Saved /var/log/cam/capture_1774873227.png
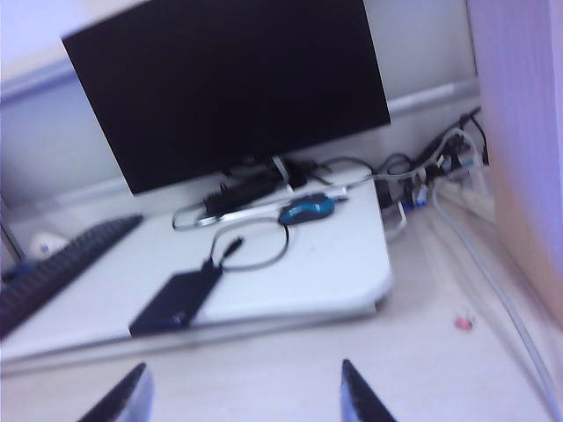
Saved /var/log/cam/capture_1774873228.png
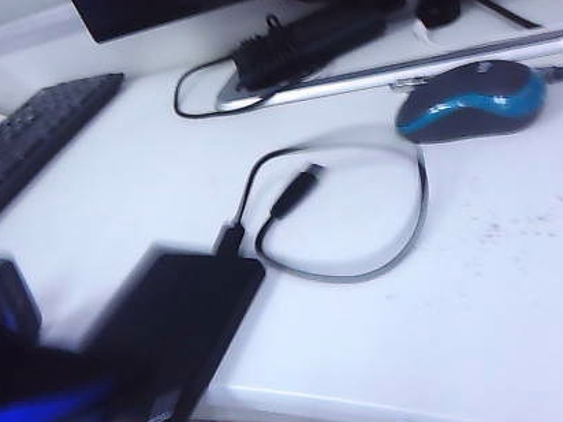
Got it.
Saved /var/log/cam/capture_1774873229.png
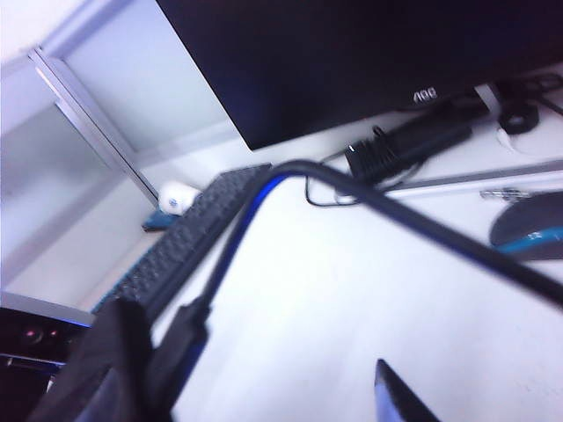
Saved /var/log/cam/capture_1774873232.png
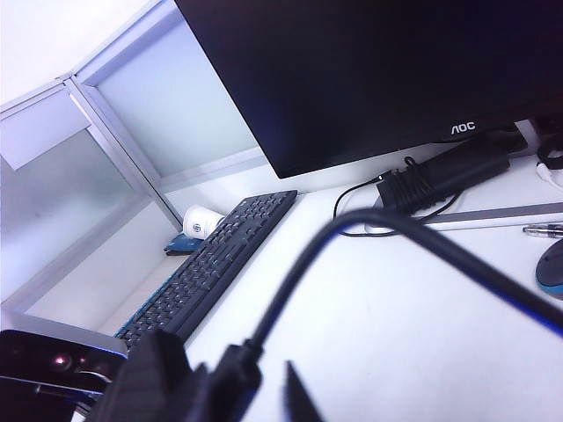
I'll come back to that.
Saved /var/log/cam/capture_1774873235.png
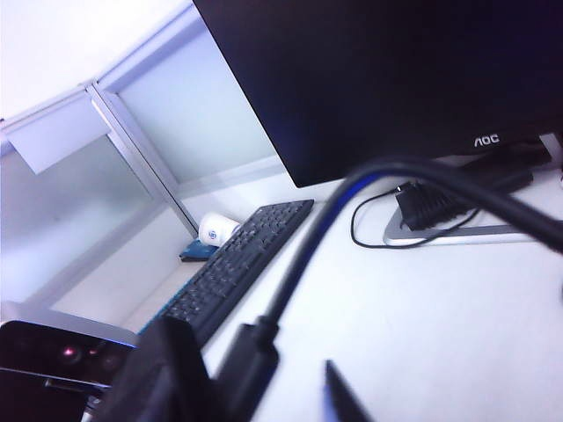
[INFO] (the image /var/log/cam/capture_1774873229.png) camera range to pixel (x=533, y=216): 30.3 centimetres.
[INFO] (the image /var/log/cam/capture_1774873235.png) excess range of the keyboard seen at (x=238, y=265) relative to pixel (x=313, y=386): 24.2 centimetres.
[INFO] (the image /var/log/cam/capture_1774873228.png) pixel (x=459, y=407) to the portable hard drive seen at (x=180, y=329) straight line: 15.7 centimetres.
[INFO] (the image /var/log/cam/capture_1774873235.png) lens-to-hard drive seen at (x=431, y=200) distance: 49.0 centimetres.
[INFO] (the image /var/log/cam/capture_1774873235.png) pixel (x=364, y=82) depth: 44.0 centimetres.
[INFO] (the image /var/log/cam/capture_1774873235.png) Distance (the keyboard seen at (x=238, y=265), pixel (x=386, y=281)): 25.2 centimetres.
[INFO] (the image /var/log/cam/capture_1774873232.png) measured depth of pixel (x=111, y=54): 73.5 centimetres.
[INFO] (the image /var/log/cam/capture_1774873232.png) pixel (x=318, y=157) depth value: 53.4 centimetres.
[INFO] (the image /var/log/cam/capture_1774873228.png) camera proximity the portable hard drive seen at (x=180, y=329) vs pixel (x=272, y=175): The portable hard drive seen at (x=180, y=329).
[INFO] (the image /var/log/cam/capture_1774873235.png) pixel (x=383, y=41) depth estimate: 40.3 centimetres.
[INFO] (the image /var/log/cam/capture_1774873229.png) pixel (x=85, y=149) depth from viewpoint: 89.8 centimetres.
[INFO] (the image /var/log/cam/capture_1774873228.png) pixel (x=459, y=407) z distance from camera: 26.4 centimetres.
